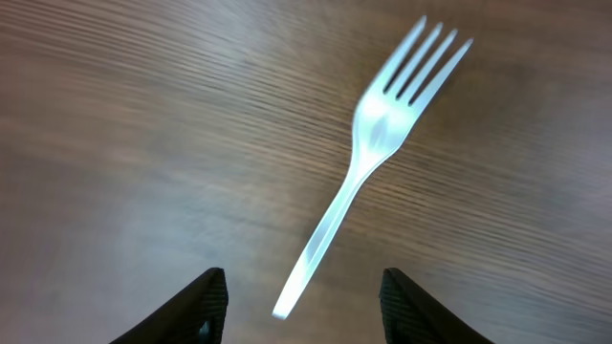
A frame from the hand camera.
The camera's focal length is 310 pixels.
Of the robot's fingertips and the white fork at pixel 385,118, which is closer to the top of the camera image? the white fork at pixel 385,118
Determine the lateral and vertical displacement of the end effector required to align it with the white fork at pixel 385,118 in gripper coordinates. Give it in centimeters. 3.7 cm to the right, then 3.2 cm up
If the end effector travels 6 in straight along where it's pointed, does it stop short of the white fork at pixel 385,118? no
